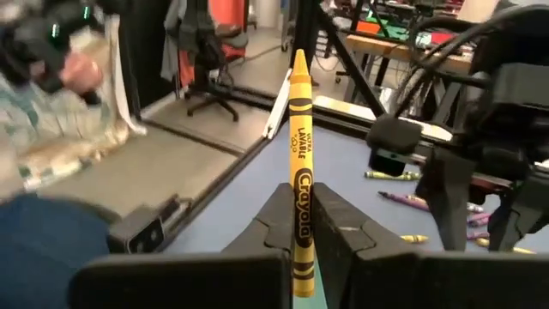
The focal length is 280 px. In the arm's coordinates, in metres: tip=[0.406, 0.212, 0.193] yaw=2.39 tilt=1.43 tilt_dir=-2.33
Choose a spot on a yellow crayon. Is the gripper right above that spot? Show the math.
Yellow crayon: at (299, 129)
Spot straight below the gripper: (301, 202)
Error right in the picture ≈ -0.004 m
Error up in the picture ≈ 0.007 m
Picture right, in the arm's axes = (cos(yaw), sin(yaw)) = (cos(2.39), sin(2.39)) = (-0.731, 0.683)
Picture up, in the arm's axes = (-sin(yaw), cos(yaw)) = (-0.683, -0.731)
Move = error right * picture right + error up * picture up = -0.004 * (-0.731, 0.683) + 0.007 * (-0.683, -0.731) = (-0.002, -0.008) m
New position = tip + move = (0.406, 0.212) + (-0.002, -0.008) = (0.404, 0.204) m
Length of the move = sqrt((-0.002)^2 + (-0.008)^2) = 0.008 m
Lined up (within 0.02 m)? 0.008 < 0.02, so yes
